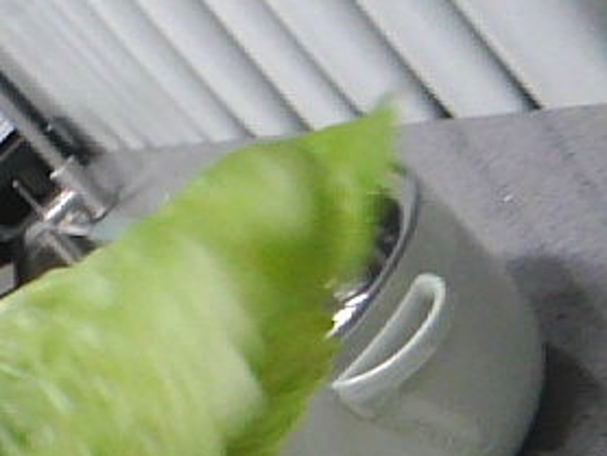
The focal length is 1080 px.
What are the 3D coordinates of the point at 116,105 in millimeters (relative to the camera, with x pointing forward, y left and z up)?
(1570, 273, 179)

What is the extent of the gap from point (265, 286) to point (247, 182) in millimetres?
15

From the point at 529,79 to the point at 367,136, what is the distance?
29.03 inches

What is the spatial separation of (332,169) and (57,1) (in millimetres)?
1316

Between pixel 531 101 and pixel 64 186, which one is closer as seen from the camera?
pixel 531 101

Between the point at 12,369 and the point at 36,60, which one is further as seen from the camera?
the point at 36,60

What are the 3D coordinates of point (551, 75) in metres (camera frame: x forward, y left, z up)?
(0.843, -0.186, 0.115)

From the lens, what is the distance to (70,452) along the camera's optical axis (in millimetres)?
122

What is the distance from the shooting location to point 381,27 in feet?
3.049

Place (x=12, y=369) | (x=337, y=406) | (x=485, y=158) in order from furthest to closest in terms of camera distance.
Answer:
(x=485, y=158) → (x=337, y=406) → (x=12, y=369)

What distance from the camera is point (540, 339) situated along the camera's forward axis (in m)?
0.586

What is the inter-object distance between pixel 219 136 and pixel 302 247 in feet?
4.123

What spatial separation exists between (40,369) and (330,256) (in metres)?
0.043

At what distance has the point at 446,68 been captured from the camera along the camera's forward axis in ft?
3.036

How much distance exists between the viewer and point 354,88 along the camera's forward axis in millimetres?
1043

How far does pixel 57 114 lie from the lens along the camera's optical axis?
5.916 ft

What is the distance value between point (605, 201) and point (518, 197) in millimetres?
89

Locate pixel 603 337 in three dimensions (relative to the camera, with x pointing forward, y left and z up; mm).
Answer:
(613, -164, -61)

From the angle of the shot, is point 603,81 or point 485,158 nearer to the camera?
point 603,81

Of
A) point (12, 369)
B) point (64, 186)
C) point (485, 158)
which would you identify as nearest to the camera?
point (12, 369)

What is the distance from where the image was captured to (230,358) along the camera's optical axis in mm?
140

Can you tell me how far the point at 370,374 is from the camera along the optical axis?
48.4cm

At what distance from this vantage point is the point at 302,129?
1.194 m
